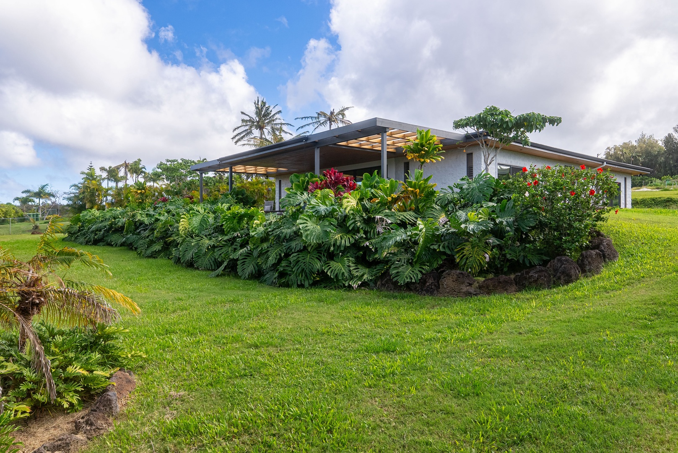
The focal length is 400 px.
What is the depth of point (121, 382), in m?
2.957
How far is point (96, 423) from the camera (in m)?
2.492
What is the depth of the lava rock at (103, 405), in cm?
263.4
